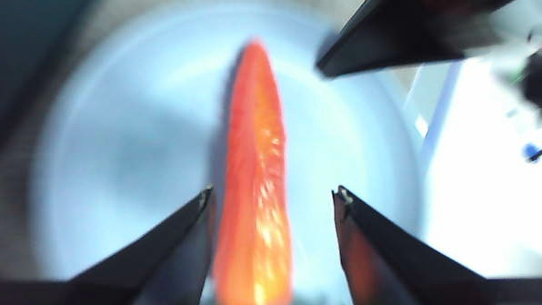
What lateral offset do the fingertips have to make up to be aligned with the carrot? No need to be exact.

12 mm left.

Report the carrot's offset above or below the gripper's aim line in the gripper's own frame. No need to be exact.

75 mm down.

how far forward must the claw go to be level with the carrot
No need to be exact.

56 mm.

